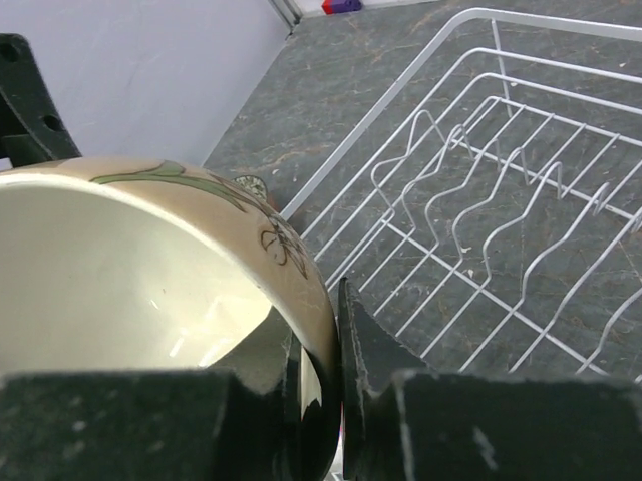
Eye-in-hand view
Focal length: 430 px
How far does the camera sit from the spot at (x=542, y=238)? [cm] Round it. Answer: roughly 37 centimetres
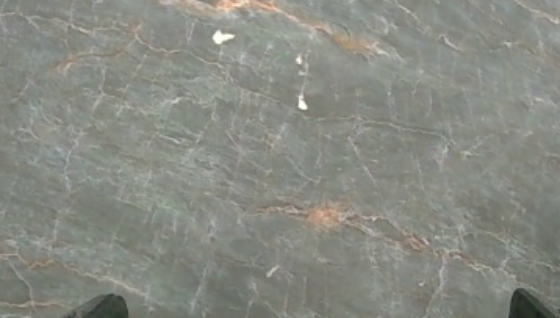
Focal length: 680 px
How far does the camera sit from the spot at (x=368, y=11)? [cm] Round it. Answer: roughly 36 centimetres
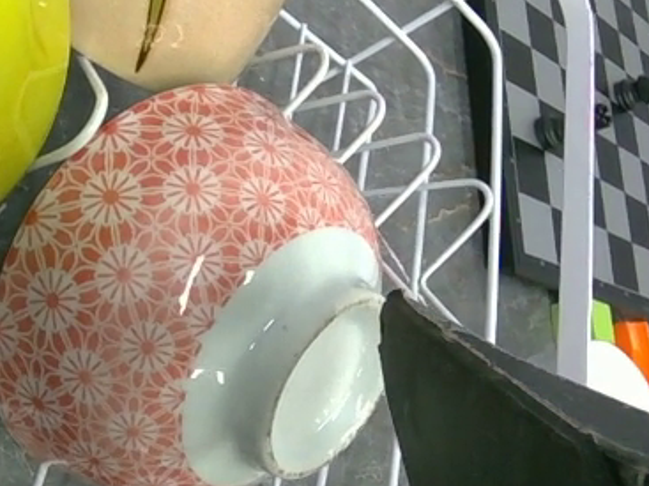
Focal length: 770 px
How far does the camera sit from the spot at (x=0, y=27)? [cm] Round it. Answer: roughly 13 centimetres
